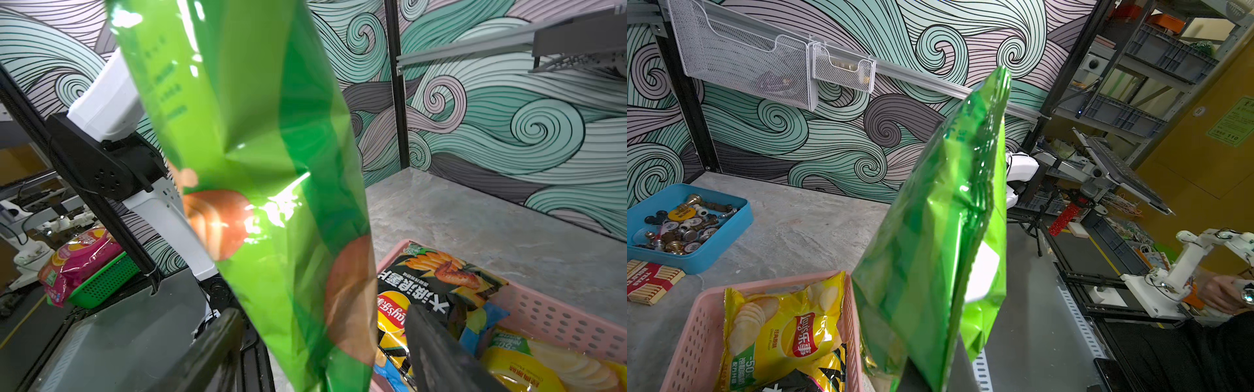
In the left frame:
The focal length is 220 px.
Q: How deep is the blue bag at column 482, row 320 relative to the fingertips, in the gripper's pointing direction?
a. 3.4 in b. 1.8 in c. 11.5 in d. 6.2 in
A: d
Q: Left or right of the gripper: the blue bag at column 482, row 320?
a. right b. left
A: a
